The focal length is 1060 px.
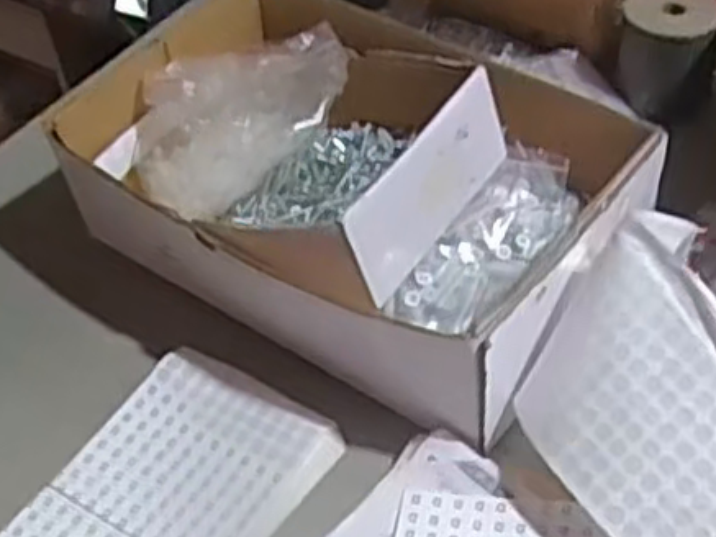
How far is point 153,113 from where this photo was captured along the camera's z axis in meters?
0.74

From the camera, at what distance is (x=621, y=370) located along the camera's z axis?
0.55 m

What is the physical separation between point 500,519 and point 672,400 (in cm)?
11.5

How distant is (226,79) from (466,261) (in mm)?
208

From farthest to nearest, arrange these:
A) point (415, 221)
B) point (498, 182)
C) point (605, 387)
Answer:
point (498, 182), point (415, 221), point (605, 387)

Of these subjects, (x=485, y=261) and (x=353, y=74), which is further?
(x=353, y=74)

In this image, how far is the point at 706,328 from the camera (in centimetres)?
53.8

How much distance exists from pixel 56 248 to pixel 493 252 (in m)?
0.33

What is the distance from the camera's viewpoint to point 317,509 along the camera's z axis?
593 mm

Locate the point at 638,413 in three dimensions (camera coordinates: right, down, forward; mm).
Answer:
(143, 74, 539)

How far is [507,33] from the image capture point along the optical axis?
35.83 inches

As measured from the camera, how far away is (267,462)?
24.31 inches

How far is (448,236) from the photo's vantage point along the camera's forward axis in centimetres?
65.4

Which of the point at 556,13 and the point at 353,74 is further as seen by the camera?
the point at 556,13

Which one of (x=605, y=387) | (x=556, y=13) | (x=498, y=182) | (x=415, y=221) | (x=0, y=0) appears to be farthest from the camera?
(x=0, y=0)

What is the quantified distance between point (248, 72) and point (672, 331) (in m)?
0.34

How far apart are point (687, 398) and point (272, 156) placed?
32.0cm

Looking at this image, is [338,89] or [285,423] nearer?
[285,423]

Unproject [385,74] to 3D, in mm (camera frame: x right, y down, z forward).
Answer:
(19, -133, 734)

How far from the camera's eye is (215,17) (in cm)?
75.9

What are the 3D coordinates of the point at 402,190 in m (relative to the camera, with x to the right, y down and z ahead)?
(0.025, -0.044, 0.608)

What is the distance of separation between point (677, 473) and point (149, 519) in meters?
0.29

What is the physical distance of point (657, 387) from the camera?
0.54m
